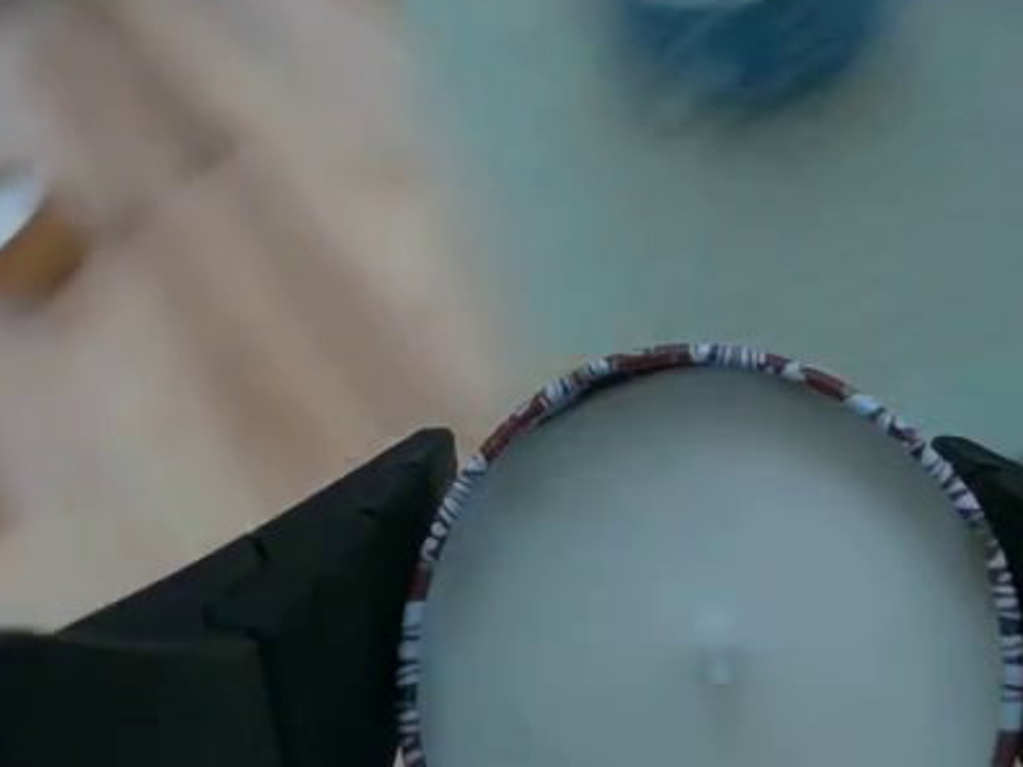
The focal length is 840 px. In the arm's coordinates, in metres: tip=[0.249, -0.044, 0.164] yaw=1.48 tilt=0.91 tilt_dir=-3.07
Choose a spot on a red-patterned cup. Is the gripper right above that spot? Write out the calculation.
Red-patterned cup: pixel (709, 582)
Going straight down, the gripper lands at: (692, 468)
Gap right in the picture ≈ 0.004 m
Gap up in the picture ≈ -0.022 m
Picture right, in the arm's axes = (cos(yaw), sin(yaw)) = (cos(1.48), sin(1.48)) = (0.091, 0.996)
Picture up, in the arm's axes = (-sin(yaw), cos(yaw)) = (-0.996, 0.091)
Move = gap right × picture right + gap up × picture up = 0.004 × (0.091, 0.996) + (-0.022) × (-0.996, 0.091) = (0.022, 0.002) m
Target = tip + move = (0.249, -0.044) + (0.022, 0.002) = (0.271, -0.042) m
Length of the move = √(0.022² + 0.002²) = 0.022 m
Lined up (within 0.02 m)? 0.022 ≥ 0.02, so no
